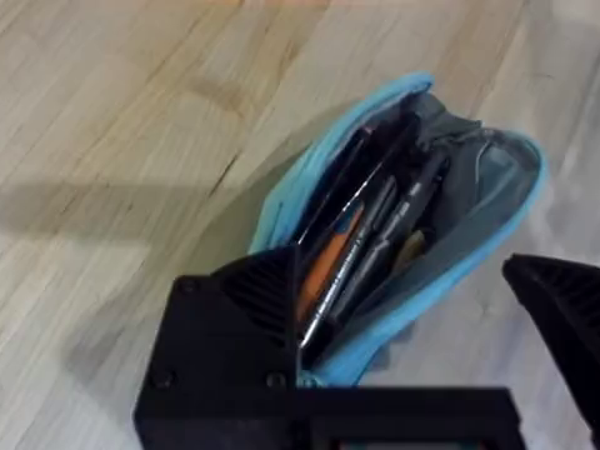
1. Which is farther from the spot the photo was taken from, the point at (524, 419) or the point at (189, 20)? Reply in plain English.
Comparing the point at (189, 20) and the point at (524, 419), the more distant object is the point at (524, 419).
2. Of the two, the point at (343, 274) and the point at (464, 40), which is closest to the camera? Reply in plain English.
Between the point at (343, 274) and the point at (464, 40), the one that comes first in depth is the point at (343, 274).
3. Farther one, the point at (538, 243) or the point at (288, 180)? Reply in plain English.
As for the point at (538, 243) and the point at (288, 180), the farther away is the point at (538, 243).
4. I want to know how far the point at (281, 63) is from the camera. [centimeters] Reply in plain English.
The camera's distance to the point at (281, 63) comes out to 30.0 centimeters.
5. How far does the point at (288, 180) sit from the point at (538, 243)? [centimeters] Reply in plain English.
The estimated distance from the point at (288, 180) to the point at (538, 243) is 22.0 centimeters.
